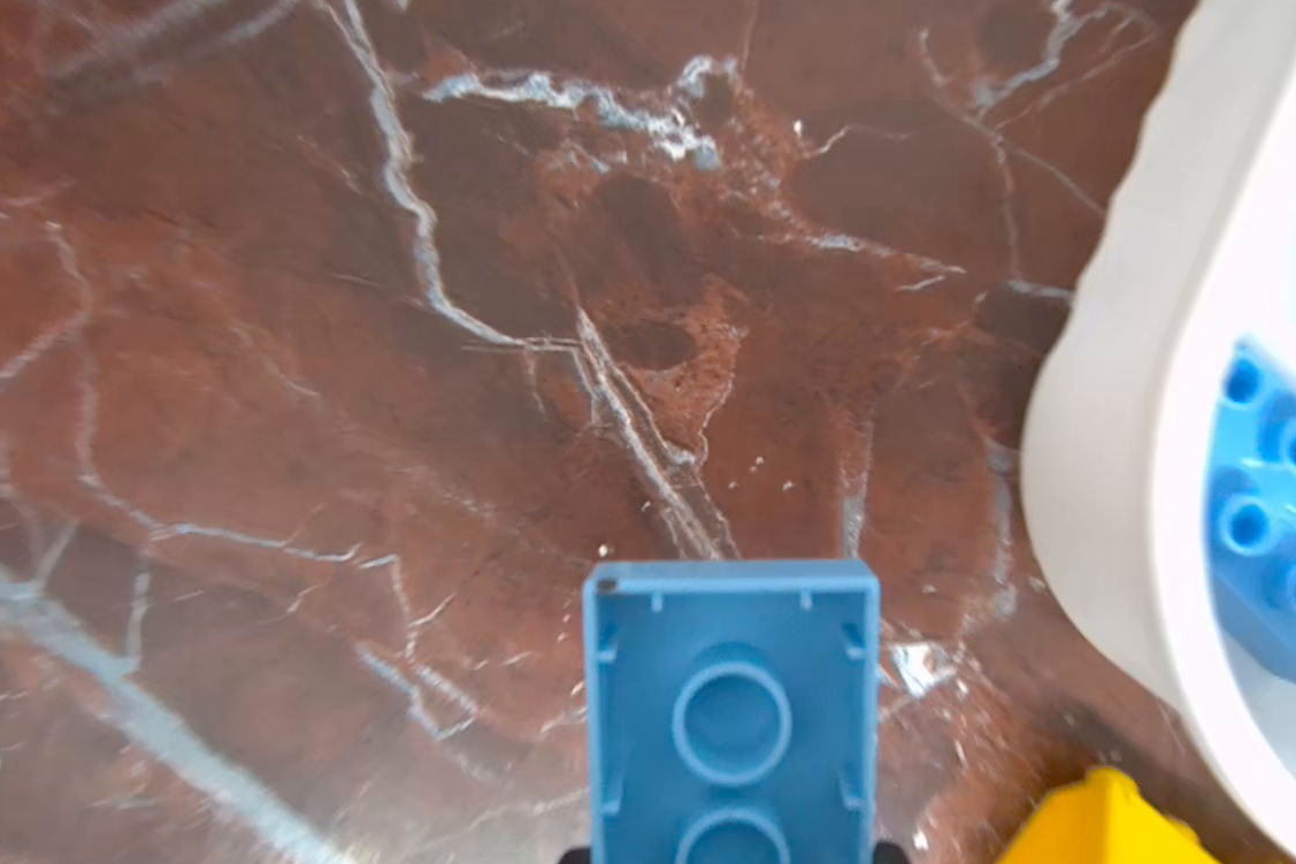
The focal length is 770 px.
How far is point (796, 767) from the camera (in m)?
0.09
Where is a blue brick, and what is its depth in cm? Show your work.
Pixel: (733, 650)
Endpoints: (592, 854), (868, 854)
Span in the image = 868 - 592 = 276 px
True span ~ 3.1 cm
Depth = focal length * true span / span in the image = 770 * 3.1 / 276 = 8.6 cm
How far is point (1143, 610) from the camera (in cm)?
9.5
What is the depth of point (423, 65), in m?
0.14
